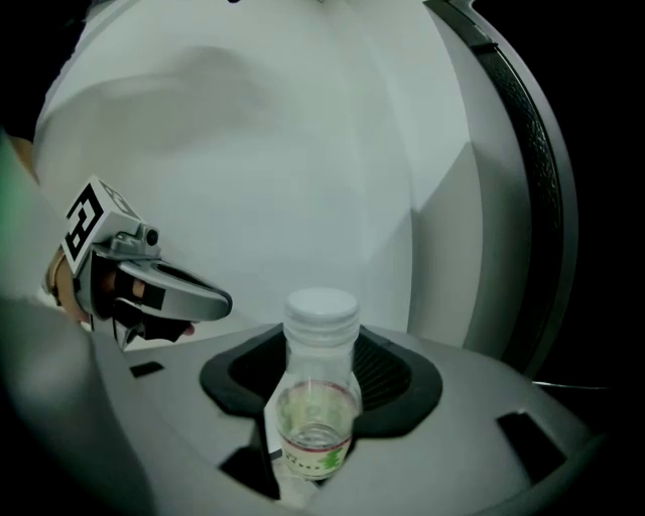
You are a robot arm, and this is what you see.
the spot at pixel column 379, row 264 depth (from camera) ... 43.9 cm.
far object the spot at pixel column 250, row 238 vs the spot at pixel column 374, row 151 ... The spot at pixel column 374, row 151.
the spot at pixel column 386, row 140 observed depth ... 36.0 cm.
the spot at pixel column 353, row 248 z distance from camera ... 44.8 cm.
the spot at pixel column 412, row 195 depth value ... 36.2 cm.
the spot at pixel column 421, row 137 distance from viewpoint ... 33.5 cm.
